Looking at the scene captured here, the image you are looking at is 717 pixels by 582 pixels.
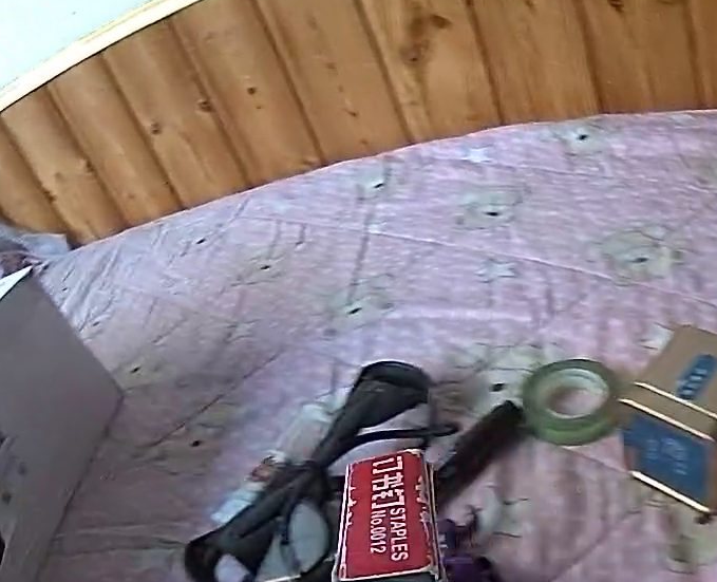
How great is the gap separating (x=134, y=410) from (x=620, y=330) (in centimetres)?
31.4

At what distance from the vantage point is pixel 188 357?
0.452 meters

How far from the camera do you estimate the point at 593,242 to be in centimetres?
39.6

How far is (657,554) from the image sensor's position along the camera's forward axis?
0.696 ft

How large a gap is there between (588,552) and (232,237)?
0.453m

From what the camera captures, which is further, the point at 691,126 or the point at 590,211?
the point at 691,126

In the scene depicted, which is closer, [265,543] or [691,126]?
[265,543]

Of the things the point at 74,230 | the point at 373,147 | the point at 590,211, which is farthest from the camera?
the point at 74,230

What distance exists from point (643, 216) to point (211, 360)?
12.05 inches

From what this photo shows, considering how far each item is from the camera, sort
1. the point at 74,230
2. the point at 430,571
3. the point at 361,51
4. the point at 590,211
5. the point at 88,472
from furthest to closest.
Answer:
the point at 74,230, the point at 361,51, the point at 590,211, the point at 88,472, the point at 430,571

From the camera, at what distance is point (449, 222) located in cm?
47.7

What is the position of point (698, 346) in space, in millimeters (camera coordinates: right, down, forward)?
(133, 16, 232)

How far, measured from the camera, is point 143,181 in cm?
72.5

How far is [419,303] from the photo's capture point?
40.0 cm

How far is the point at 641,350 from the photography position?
11.97 inches

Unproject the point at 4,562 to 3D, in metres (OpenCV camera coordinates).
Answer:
(-0.204, 0.139, 0.305)

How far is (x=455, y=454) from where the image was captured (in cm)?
27.6

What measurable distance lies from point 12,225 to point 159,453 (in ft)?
1.942

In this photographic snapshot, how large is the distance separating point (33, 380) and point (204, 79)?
0.381 meters

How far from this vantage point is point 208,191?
0.716 metres

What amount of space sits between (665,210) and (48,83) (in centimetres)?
64.0

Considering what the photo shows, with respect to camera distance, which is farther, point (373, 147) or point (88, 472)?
point (373, 147)

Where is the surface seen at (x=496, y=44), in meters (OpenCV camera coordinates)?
(0.117, -0.227, 0.548)
